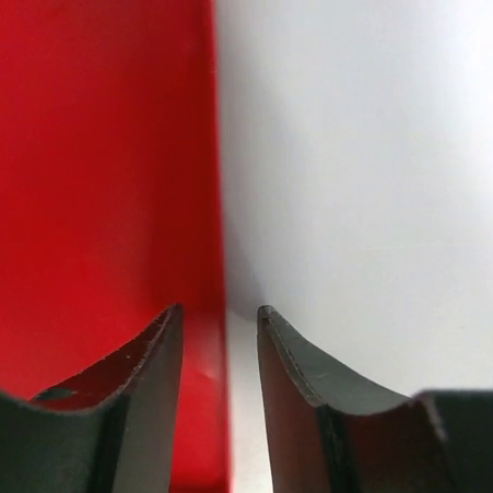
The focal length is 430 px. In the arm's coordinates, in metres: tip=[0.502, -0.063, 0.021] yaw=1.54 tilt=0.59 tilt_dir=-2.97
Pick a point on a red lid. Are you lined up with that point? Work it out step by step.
Red lid: at (32, 219)
Spot straight below the gripper: (220, 310)
Gap right in the image ≈ -0.065 m
Gap up in the image ≈ 0.033 m
Image right, in the arm's axes = (cos(yaw), sin(yaw)) = (cos(1.54), sin(1.54)) = (0.031, 1.000)
Image up, in the arm's axes = (-sin(yaw), cos(yaw)) = (-1.000, 0.031)
Move = gap right · image right + gap up · image up = -0.065 · (0.031, 1.000) + 0.033 · (-1.000, 0.031) = (-0.035, -0.064) m
Goal = tip + move = (0.502, -0.063) + (-0.035, -0.064) = (0.467, -0.127) m
Distance to move = √((-0.035)² + (-0.064)²) = 0.073 m
Lined up (within 0.02 m)? 0.073 ≥ 0.02, so no
